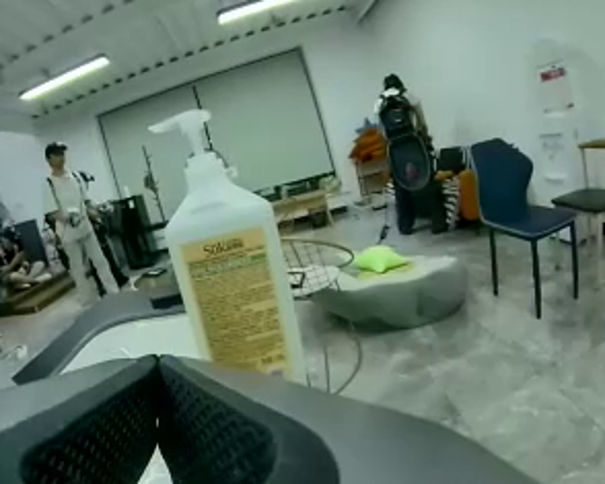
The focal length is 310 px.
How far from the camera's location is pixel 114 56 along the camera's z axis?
3.121m

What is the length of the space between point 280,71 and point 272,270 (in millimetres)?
4972

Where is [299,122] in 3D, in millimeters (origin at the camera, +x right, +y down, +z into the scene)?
(29, -1807, 4732)

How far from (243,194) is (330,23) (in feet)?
17.465

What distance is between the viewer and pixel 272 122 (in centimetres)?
463.8

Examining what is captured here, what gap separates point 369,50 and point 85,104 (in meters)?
4.633

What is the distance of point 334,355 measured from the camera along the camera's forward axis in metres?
1.774

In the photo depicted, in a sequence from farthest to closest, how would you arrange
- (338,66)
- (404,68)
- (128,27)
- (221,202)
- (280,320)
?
(338,66) > (404,68) > (128,27) > (280,320) > (221,202)

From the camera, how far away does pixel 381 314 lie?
6.130 ft

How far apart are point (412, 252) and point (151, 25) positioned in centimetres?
366.1

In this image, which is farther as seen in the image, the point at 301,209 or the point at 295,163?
the point at 295,163

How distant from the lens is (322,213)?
4382mm

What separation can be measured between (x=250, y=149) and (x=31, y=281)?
12.385 ft

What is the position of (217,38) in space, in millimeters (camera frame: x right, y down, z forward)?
(-1023, -2984, 3907)

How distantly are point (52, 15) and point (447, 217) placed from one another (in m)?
4.255

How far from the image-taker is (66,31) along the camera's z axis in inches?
84.14

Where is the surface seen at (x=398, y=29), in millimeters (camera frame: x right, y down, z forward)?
(1455, -2640, 3795)

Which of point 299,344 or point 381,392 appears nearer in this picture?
point 299,344

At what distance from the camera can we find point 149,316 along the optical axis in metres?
0.639

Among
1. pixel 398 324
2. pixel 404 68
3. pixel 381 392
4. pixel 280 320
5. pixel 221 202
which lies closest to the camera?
pixel 221 202

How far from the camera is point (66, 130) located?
368.8cm

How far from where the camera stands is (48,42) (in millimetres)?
2112

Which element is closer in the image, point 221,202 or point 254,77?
point 221,202
